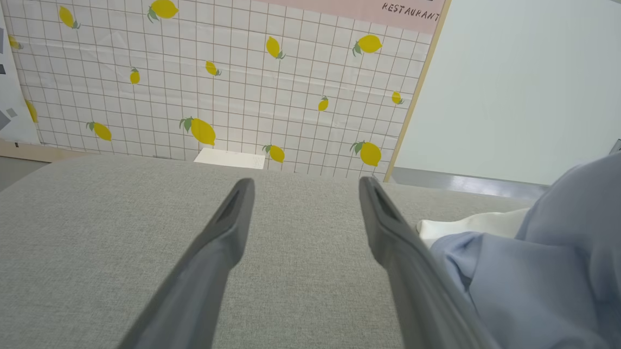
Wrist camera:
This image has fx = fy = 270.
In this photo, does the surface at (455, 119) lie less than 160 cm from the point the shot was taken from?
Yes
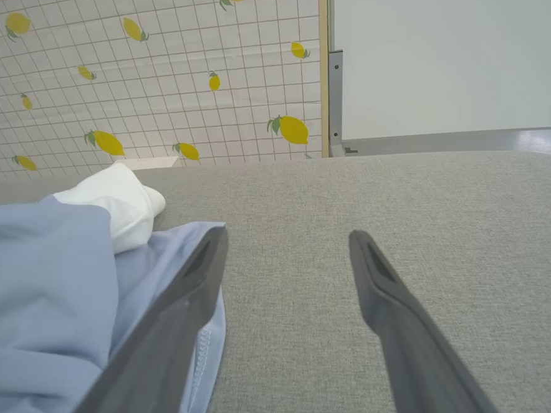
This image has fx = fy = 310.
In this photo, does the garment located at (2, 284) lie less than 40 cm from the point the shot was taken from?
Yes
